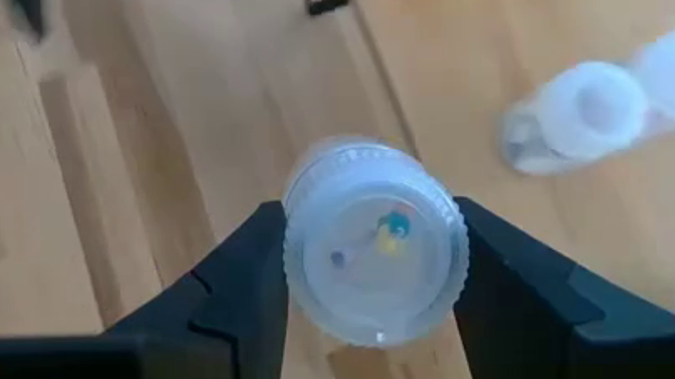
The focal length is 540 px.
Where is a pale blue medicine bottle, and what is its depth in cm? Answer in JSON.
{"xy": [374, 262], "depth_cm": 9.4}
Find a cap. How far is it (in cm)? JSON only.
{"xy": [295, 267], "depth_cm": 9.4}
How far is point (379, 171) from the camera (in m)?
0.095
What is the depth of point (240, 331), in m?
0.064
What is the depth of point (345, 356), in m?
0.357
